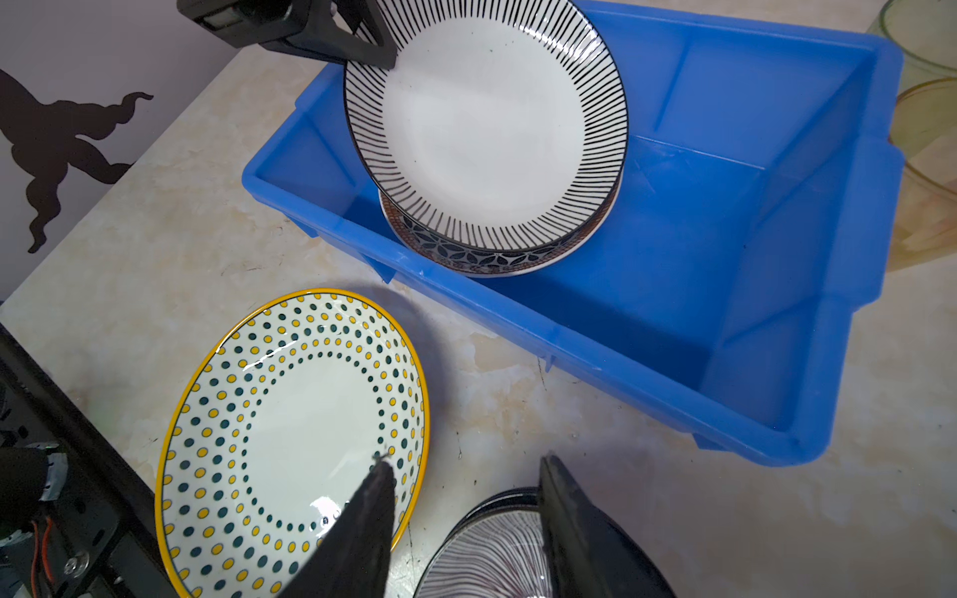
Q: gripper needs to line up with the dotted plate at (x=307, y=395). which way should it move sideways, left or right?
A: Left.
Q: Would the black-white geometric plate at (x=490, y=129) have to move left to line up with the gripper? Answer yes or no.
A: Yes.
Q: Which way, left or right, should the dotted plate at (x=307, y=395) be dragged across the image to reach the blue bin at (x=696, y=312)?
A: Right.
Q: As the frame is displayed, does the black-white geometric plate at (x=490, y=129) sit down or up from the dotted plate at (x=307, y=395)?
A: Up.
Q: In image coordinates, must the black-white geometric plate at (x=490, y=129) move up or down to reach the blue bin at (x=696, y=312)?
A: Down.
